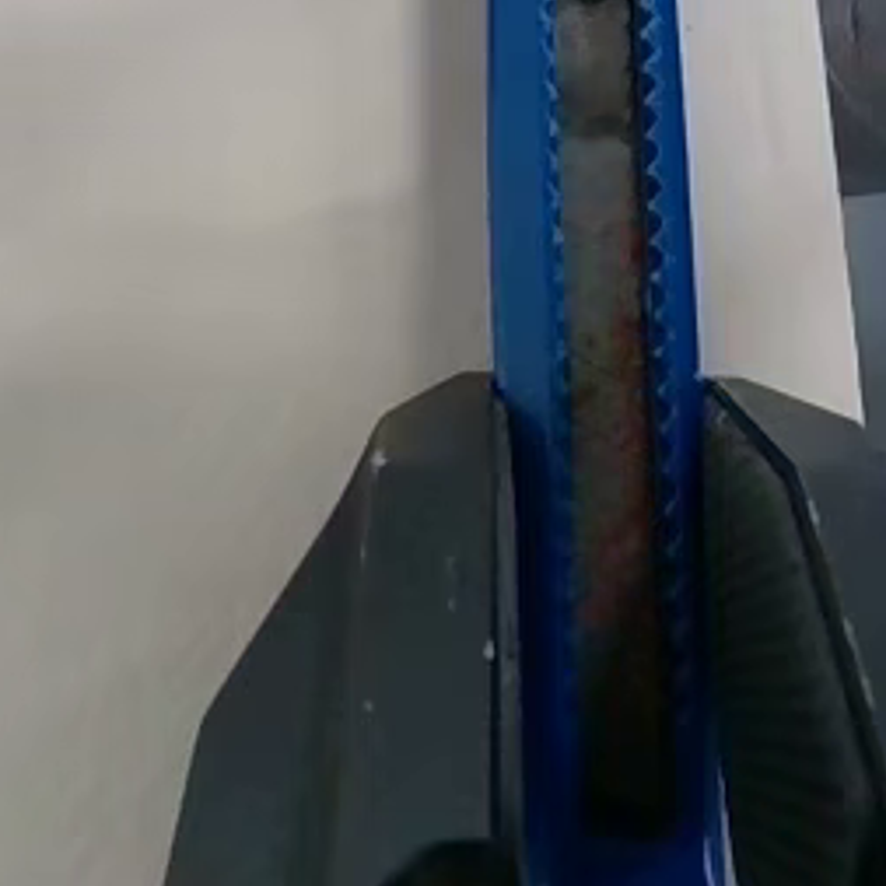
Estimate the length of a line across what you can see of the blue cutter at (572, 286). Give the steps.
Real size ≈ 1.5 cm
Edge pixels: (492, 290), (694, 281)
Apparent size = √((694 − 492)² + (290 − 281)²) = 202 px
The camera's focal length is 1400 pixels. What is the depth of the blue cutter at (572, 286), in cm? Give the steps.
Distance from the camera = focal length × real size ÷ apparent size = 1400 × 1.5 ÷ 202 = 10.4 cm
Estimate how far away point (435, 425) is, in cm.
8.4
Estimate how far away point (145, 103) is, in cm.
11.0
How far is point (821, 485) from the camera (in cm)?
7.8
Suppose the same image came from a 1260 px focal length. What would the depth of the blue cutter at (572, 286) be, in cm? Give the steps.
Distance from the camera = focal length × real size ÷ apparent size = 1260 × 1.5 ÷ 202 = 9.4 cm
